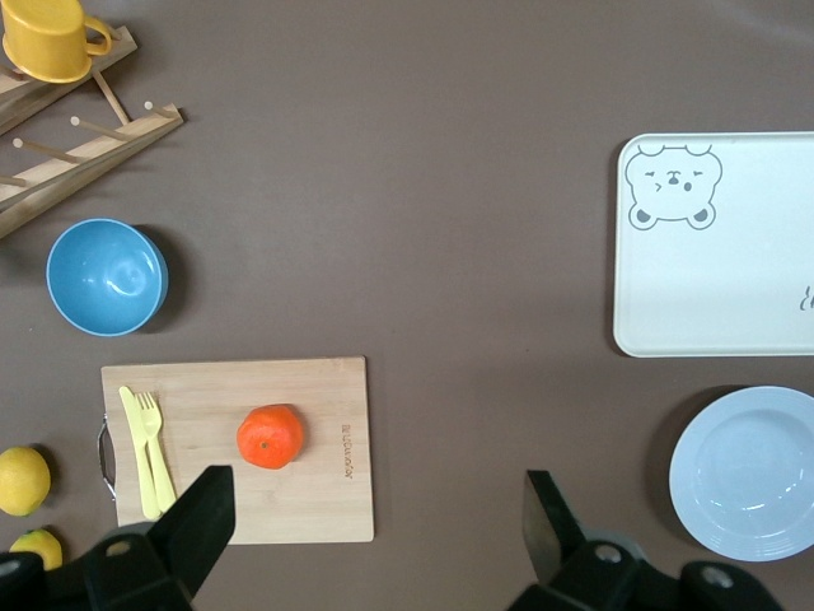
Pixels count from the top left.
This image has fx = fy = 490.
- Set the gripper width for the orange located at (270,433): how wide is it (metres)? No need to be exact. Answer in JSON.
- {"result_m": 0.07}
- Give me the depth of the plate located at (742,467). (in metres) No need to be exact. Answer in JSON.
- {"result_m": 0.62}
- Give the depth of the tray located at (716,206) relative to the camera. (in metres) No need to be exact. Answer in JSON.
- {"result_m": 0.59}
